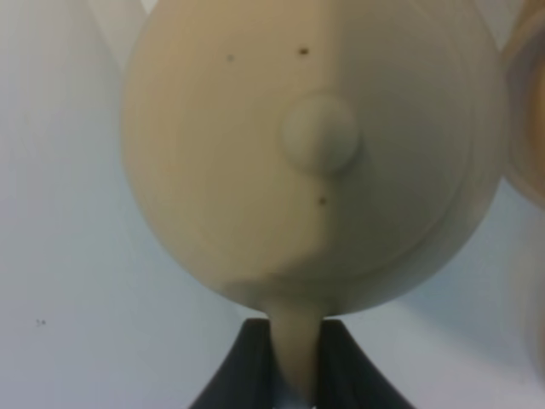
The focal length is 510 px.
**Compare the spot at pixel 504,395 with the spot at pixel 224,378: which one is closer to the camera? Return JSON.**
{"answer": "spot at pixel 224,378"}

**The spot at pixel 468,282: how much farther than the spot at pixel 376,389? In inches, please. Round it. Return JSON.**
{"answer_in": 5}

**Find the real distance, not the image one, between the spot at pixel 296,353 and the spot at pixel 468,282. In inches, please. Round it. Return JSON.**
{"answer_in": 5}

